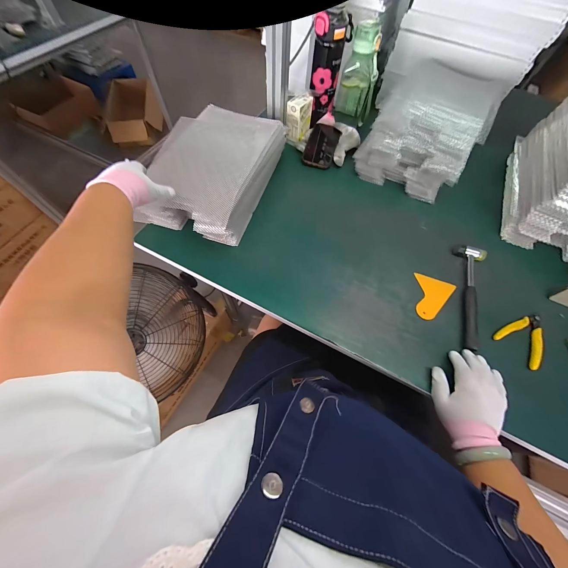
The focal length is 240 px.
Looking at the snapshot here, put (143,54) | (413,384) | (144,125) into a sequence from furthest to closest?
(144,125) > (143,54) > (413,384)

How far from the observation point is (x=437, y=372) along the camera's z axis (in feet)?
1.369

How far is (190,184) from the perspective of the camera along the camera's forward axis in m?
0.514

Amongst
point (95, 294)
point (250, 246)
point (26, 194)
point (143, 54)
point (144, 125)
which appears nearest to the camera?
point (95, 294)

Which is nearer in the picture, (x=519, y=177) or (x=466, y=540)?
(x=466, y=540)

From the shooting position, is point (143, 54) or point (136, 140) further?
point (136, 140)

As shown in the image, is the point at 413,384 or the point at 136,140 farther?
the point at 136,140

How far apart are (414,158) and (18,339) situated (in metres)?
0.748

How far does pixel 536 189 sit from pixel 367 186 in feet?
1.140

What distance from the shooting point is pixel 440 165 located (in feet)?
1.755

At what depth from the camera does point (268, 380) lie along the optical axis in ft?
1.507

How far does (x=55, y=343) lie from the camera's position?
200mm

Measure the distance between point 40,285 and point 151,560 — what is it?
235 millimetres

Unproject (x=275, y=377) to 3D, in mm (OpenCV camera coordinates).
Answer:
(-16, 180, 467)

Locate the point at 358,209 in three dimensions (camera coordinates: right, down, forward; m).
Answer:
(0.186, -0.184, 0.603)

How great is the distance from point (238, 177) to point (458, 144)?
0.469m

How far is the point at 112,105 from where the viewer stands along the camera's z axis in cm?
172.8

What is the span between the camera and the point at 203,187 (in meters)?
0.510

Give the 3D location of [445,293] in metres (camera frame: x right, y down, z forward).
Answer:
(0.329, 0.019, 0.495)

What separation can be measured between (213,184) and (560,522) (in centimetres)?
95.2

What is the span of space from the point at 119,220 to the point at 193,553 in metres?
0.334

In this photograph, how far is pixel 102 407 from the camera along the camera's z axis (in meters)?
0.163

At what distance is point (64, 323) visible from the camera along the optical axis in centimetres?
21.2
